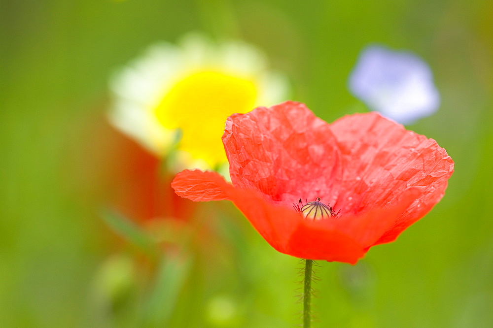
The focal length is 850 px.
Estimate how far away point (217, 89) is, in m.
0.300
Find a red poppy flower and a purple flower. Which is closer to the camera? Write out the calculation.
Red poppy flower: at (329, 172), depth ~ 19.1 cm
Purple flower: at (394, 84), depth ~ 26.8 cm
Depths: 19.1 < 26.8
Closer: red poppy flower
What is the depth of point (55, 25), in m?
0.384
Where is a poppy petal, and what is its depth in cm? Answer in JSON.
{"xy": [388, 168], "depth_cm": 18.4}
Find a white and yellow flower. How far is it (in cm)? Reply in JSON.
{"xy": [191, 96], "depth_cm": 29.9}
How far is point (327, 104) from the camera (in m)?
0.330
